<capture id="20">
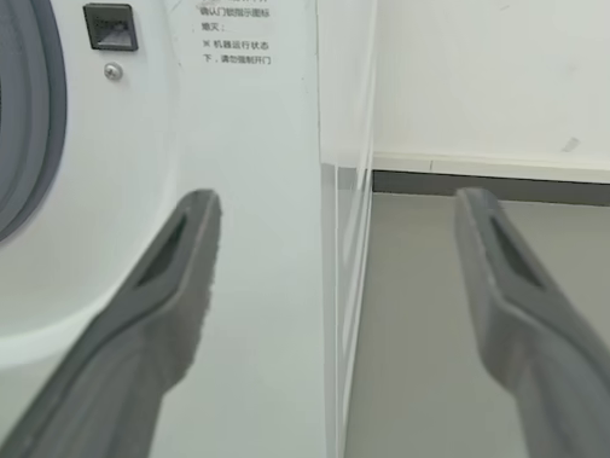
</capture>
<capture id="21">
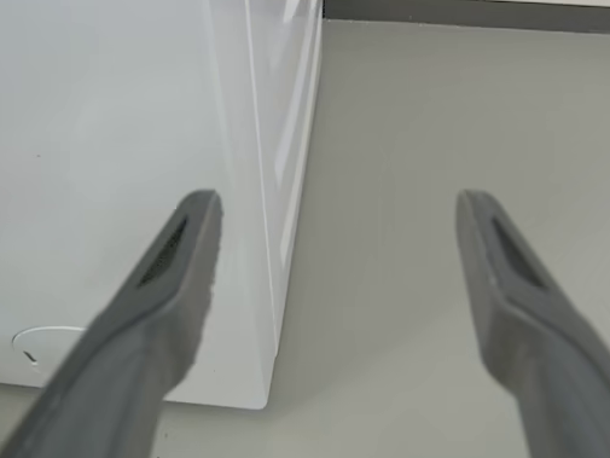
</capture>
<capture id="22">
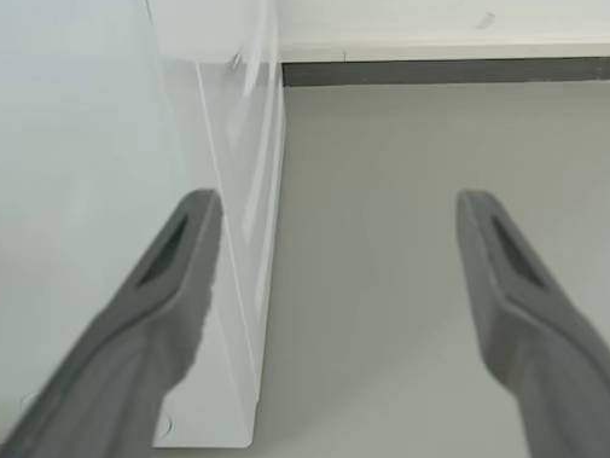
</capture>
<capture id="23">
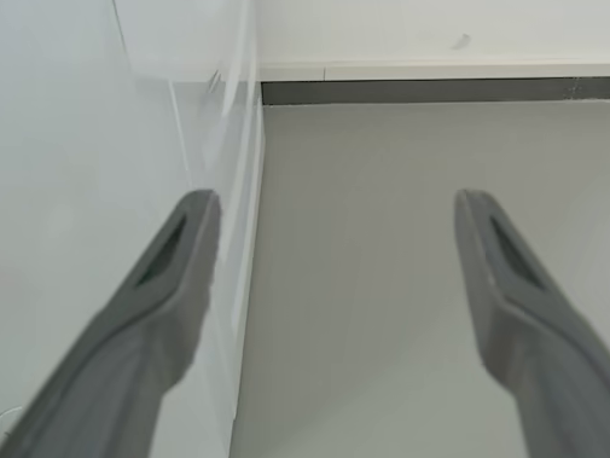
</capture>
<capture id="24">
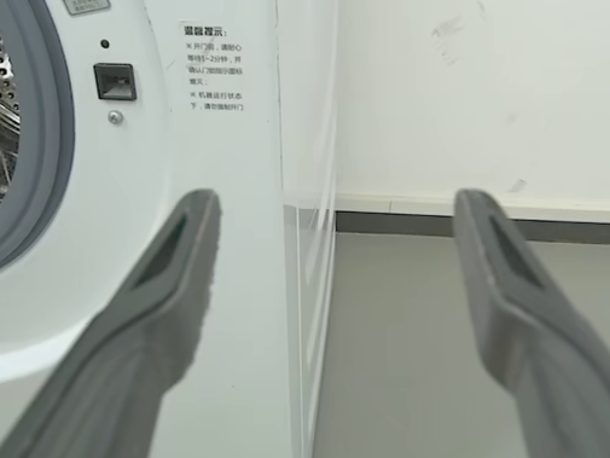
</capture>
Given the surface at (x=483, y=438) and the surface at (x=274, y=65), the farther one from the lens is the surface at (x=483, y=438).
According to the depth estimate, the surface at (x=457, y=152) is 98.8 cm from the camera.
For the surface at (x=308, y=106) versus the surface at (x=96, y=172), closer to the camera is the surface at (x=96, y=172).
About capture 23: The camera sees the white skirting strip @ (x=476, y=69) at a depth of 90.4 cm.
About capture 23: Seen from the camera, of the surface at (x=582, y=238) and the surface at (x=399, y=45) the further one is the surface at (x=399, y=45).
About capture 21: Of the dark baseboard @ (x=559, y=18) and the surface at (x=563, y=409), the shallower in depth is the surface at (x=563, y=409).
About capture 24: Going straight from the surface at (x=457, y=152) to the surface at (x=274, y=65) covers 73.0 cm.
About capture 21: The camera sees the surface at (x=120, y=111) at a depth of 23.3 cm.
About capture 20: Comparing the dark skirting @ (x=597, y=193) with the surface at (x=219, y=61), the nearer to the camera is the surface at (x=219, y=61).
